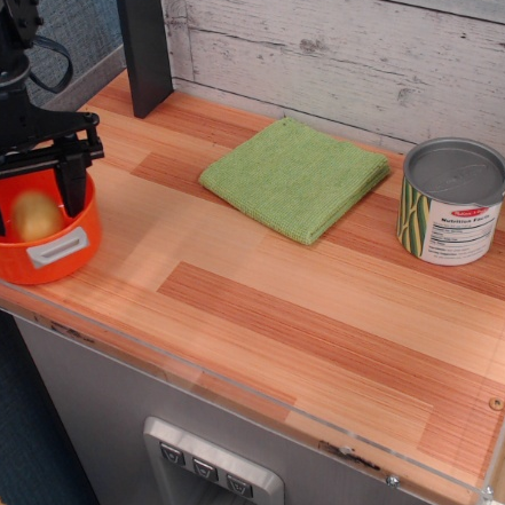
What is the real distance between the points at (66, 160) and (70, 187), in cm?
2.0
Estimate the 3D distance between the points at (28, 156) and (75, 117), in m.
0.037
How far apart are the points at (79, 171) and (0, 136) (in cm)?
5.2
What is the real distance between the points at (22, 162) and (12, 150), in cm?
1.9
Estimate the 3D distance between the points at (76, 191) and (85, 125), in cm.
4.6
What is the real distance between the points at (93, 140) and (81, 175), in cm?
2.3
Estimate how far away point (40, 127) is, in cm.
41.9
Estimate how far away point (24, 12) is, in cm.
36.7
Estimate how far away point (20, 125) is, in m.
0.400
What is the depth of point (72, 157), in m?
0.426
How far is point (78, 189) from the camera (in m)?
0.443
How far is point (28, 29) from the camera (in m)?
0.374
